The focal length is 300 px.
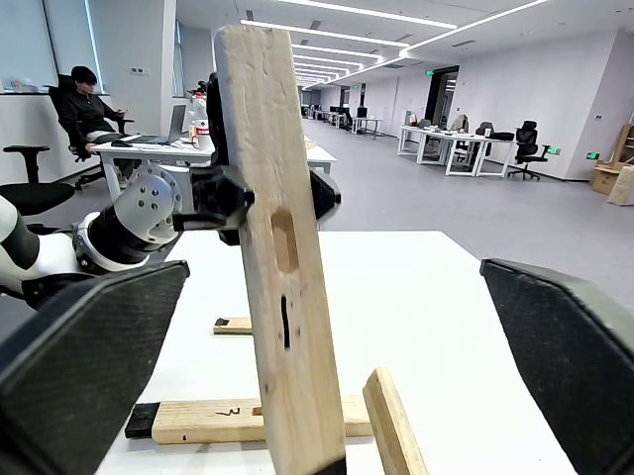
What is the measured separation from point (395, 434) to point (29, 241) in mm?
345

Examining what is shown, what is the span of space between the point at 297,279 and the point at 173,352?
34.3 cm

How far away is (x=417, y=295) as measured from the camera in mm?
566

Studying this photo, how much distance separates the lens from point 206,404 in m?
0.313

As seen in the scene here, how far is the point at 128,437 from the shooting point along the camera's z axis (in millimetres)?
293

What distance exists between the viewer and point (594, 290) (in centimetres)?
6.2

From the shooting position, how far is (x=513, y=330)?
0.080 m

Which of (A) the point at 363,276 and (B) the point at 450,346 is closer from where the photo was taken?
(B) the point at 450,346

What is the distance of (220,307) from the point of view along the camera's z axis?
500 millimetres

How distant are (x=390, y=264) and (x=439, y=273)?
0.104 m

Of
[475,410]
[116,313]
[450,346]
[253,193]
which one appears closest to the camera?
[116,313]

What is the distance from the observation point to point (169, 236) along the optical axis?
11.60 inches

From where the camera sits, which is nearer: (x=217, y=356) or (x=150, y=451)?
(x=150, y=451)

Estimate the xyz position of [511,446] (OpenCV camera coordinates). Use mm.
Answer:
(188, 204, 311)

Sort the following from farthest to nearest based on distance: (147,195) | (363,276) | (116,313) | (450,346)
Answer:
(363,276) → (450,346) → (147,195) → (116,313)

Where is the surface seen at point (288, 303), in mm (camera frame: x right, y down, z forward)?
(-20, 25, 145)

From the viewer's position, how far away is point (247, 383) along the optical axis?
0.364m

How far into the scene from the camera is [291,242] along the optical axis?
0.151 meters

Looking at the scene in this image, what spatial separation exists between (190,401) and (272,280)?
0.827ft

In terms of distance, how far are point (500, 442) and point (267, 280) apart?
32.7 centimetres

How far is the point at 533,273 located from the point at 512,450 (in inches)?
13.27

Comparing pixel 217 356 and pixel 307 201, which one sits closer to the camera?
pixel 307 201

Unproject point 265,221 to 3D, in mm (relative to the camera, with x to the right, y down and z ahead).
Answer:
(-31, -15, 147)
